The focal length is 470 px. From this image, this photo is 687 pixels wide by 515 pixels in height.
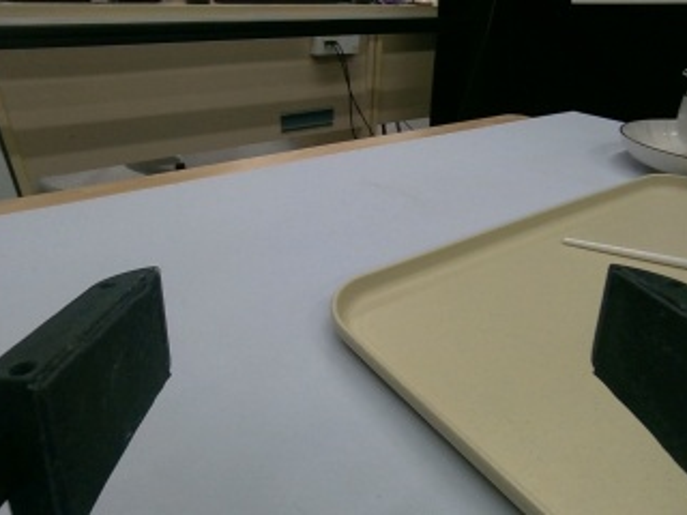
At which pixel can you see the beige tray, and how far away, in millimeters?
[473,344], 226 millimeters

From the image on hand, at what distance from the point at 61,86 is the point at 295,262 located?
1163mm

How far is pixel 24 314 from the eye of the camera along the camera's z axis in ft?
0.772

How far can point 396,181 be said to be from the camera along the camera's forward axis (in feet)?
1.394

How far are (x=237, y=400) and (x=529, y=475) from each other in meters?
0.114

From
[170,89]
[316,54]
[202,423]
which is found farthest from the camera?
[316,54]

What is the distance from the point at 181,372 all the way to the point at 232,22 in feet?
3.396

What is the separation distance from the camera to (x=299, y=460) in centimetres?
16.8

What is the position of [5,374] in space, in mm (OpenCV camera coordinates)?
(-42, 15, 56)

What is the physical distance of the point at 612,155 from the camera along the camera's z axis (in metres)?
0.518

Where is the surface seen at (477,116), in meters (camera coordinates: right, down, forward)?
(0.416, -0.438, 1.459)

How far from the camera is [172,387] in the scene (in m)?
0.195

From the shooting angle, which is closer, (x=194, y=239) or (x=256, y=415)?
(x=256, y=415)

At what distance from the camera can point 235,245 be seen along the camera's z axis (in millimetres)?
309

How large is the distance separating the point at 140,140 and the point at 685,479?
54.84 inches

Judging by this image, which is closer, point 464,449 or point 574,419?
point 464,449

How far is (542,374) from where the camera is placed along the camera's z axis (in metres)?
0.209

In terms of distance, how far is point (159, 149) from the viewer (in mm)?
1342
